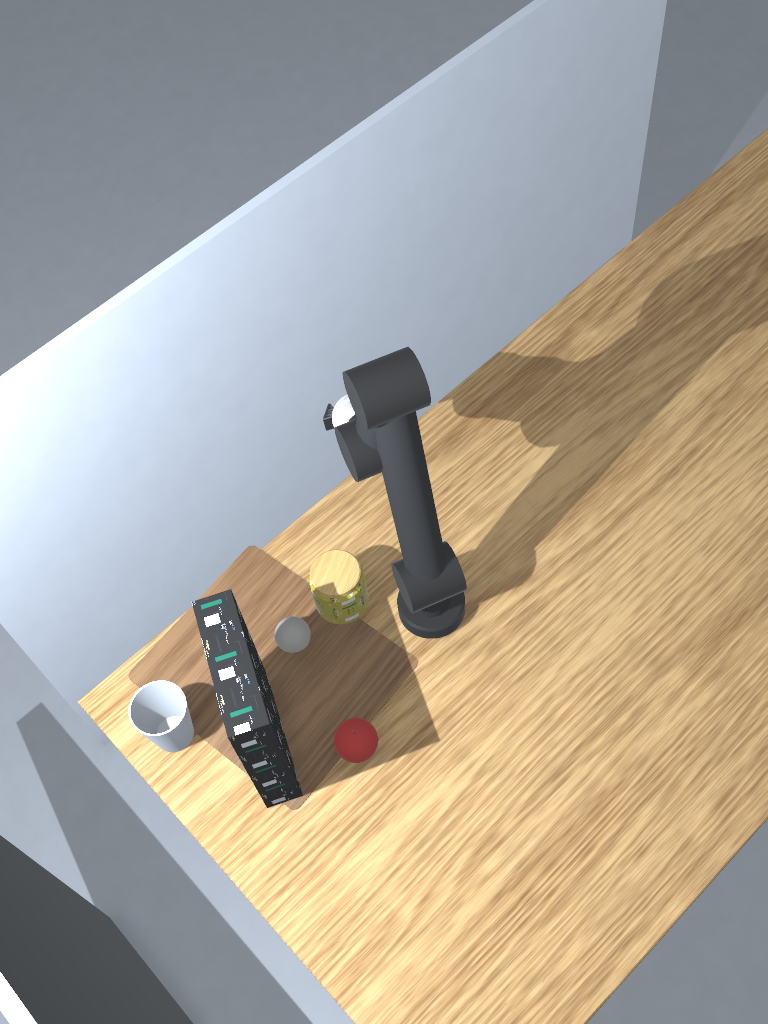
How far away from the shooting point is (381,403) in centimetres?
143.9

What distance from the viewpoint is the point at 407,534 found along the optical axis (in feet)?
5.36

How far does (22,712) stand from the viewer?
2.73m

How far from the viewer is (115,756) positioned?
8.701 ft

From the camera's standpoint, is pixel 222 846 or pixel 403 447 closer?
pixel 403 447

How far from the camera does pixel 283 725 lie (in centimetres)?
175.3

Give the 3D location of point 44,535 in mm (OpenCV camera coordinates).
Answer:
(-604, 42, 2035)

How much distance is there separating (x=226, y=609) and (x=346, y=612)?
1.017ft

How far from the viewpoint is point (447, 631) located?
1797mm

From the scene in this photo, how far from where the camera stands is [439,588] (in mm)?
1708

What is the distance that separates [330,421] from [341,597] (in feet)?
0.89

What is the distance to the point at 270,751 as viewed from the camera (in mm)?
1513

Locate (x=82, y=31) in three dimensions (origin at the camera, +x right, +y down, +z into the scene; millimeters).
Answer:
(-1071, -1707, 4065)

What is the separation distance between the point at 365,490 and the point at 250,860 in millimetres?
644

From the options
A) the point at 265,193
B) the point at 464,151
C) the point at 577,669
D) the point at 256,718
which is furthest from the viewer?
the point at 464,151

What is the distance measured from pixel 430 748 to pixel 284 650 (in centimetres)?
27.4

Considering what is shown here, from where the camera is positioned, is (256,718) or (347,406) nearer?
(256,718)
